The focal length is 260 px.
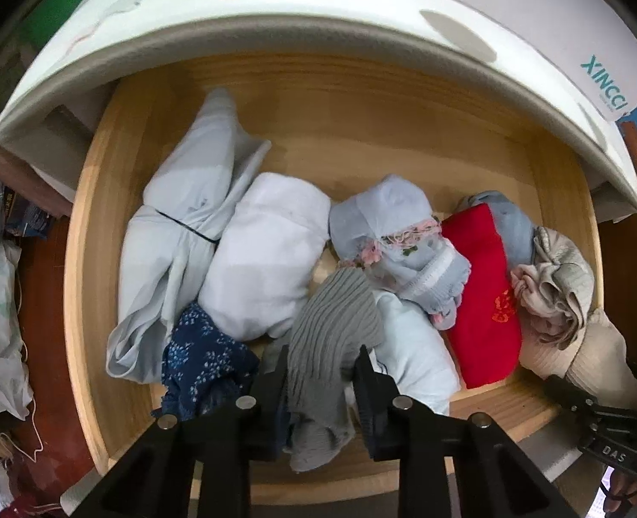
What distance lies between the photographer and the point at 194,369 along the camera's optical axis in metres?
0.103

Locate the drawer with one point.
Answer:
(88,226)

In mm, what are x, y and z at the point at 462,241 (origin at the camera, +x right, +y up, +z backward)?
(88, 12, -143)

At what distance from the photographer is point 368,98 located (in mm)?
198

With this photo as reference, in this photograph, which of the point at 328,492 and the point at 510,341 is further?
the point at 510,341

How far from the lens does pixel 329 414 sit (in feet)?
0.287

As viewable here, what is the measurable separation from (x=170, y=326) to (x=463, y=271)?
0.512ft

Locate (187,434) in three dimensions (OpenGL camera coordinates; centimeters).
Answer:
(-3.8, -4.9, -5.6)

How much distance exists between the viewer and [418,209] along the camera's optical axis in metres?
0.128

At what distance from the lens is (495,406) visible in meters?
0.149

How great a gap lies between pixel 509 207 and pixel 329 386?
0.172 metres

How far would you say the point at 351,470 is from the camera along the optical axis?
0.331 feet

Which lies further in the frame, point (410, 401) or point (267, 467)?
point (267, 467)

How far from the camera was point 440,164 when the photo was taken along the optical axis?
20.0 centimetres

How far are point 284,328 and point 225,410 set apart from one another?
0.069 m

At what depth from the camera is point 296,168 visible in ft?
0.595

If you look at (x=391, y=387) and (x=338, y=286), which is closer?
(x=391, y=387)

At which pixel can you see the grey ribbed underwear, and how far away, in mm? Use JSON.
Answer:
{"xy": [332, 324], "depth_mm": 105}

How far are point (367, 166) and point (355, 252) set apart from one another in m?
0.086
